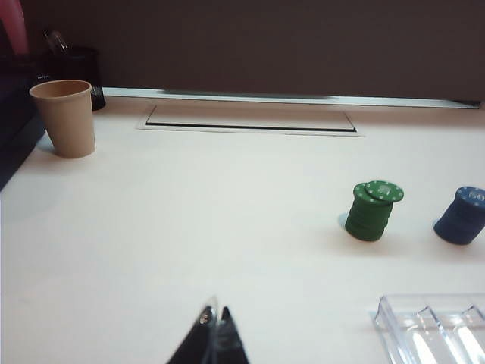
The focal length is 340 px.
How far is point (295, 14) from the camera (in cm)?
61.7
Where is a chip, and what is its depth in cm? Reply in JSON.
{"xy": [383, 191], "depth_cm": 35.4}
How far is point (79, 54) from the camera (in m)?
0.61
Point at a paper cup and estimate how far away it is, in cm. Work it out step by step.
Position in the image: (66, 117)
Edges: (59, 80), (65, 157)
Span in the image = √((65 - 59)² + (157 - 80)²) = 77 px
Physical span ≈ 10.9 cm
Distance from the camera = focal length · physical span / span in the image = 340 · 10.9 / 77 = 48.1 cm
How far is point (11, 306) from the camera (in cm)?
28.5
